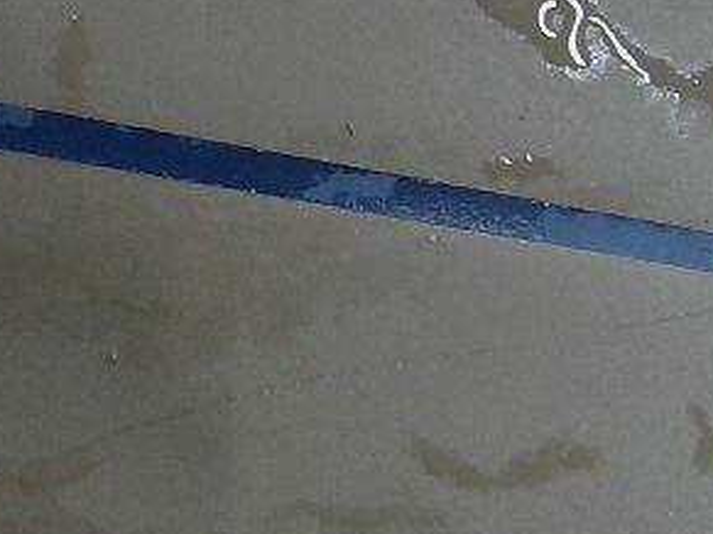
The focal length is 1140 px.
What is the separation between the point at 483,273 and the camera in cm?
26.3

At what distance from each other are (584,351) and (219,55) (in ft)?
0.35

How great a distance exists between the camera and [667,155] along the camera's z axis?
0.28m

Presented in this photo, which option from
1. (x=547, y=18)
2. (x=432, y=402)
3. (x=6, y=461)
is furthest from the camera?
(x=547, y=18)

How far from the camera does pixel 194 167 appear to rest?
249mm

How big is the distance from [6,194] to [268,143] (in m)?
0.06

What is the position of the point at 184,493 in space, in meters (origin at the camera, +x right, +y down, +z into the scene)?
(-0.036, 0.047, 0.238)

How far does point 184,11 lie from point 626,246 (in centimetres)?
11.7

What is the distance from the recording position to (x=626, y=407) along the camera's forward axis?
26.7 centimetres

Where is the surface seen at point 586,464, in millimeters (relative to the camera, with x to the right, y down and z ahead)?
(54, 46, 263)

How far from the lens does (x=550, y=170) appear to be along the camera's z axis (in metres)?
0.27

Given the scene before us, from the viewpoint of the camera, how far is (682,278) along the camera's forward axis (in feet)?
0.91

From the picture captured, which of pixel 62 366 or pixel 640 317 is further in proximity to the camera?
pixel 640 317

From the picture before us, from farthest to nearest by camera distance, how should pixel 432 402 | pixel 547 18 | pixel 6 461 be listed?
pixel 547 18 > pixel 432 402 > pixel 6 461

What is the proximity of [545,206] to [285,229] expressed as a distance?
0.06 m

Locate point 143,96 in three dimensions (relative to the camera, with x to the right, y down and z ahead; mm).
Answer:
(-46, -37, 249)

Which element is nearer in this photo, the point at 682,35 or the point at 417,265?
the point at 417,265

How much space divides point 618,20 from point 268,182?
100 millimetres

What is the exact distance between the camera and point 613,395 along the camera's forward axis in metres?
0.27

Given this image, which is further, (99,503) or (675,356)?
(675,356)

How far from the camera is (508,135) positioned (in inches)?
10.66

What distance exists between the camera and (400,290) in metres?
0.26

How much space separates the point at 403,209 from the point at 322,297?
0.03m
